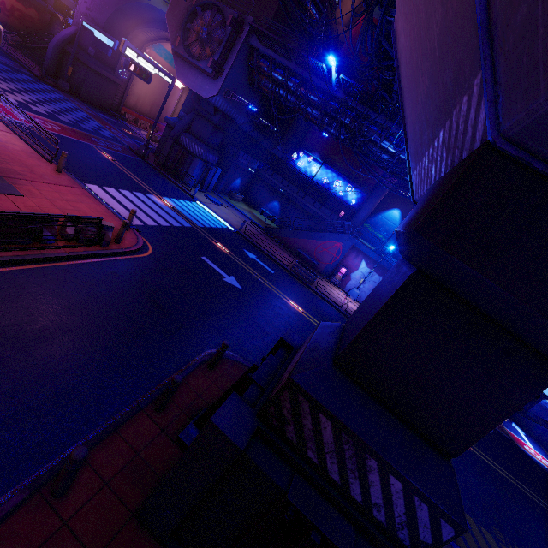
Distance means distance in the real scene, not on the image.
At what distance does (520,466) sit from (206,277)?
21709 millimetres

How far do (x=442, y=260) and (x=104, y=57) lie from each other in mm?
43131

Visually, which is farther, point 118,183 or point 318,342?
point 118,183

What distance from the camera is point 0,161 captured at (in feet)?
37.1

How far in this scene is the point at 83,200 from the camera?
12.5 metres

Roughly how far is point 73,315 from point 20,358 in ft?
5.73

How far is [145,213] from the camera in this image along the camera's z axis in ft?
51.9

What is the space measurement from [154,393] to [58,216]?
6121 millimetres

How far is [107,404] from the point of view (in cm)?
611

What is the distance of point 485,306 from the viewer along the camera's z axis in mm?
3400

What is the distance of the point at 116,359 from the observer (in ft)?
23.5

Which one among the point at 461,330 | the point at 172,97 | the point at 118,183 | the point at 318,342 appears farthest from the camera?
the point at 172,97

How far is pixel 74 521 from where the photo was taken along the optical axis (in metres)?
4.25

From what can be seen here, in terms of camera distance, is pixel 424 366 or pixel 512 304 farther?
pixel 424 366

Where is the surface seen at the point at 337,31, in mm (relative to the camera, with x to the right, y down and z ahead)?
(8992, -34219, 38625)

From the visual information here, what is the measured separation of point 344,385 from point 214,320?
7679mm

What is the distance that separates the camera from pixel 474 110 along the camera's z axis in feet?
10.4

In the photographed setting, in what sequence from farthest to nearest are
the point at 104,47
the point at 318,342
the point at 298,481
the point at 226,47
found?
the point at 104,47, the point at 226,47, the point at 318,342, the point at 298,481

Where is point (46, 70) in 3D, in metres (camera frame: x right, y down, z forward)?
(-25.66, -22.95, 30.92)

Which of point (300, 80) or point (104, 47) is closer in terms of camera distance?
point (300, 80)

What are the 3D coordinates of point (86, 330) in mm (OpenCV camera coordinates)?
(-5029, 1524, 7332)

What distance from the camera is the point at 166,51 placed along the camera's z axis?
36062 mm

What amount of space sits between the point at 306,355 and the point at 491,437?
68.6 ft
